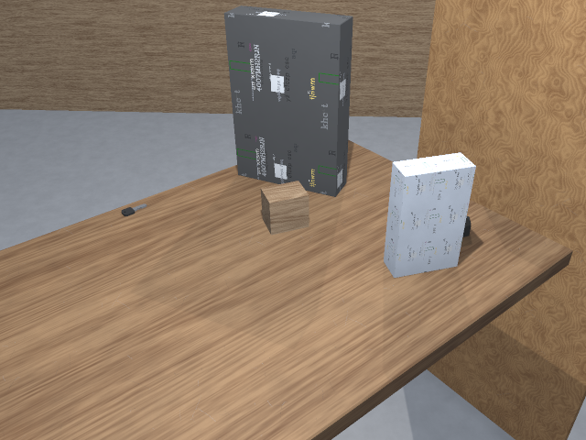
the block at (285, 207) distance from the box at (427, 213) ... 22.3 cm.
the block at (285, 207) depth estimate ... 82.7 cm.
the box at (427, 213) z-depth ... 70.4 cm.
depth order the surface at (418, 211) vs the surface at (280, 131) - farther ... The surface at (280, 131).
depth of the surface at (207, 60) ... 325.9 cm.
which nearer the surface at (315, 107) vs the surface at (425, 181) ... The surface at (425, 181).
